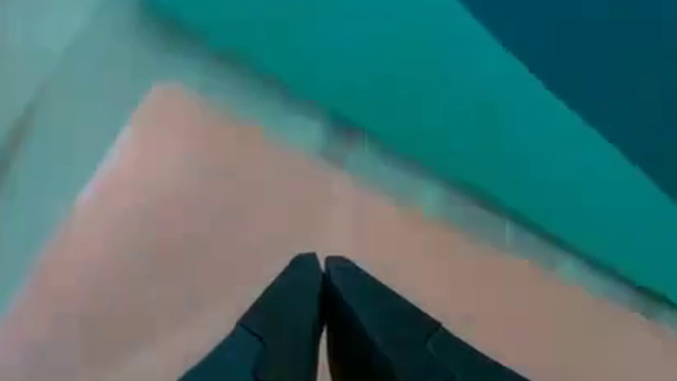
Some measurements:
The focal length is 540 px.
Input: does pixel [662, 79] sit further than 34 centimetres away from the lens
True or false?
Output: false
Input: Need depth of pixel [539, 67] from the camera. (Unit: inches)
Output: around 8.2 inches
